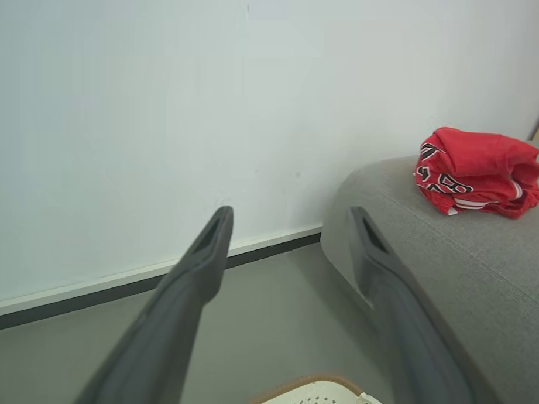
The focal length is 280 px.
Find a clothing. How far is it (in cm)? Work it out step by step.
Location: (477, 169)
Edge pixels: (474, 209), (485, 133)
Size in the image = sqrt((485 - 474)^2 + (209 - 133)^2) = 77 px
True size ≈ 12.2 cm
Distance from the camera = focal length * true size / size in the image = 280 * 12.2 / 77 = 44.4 cm
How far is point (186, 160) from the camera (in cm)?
55.4
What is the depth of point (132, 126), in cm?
47.7
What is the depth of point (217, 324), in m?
0.613
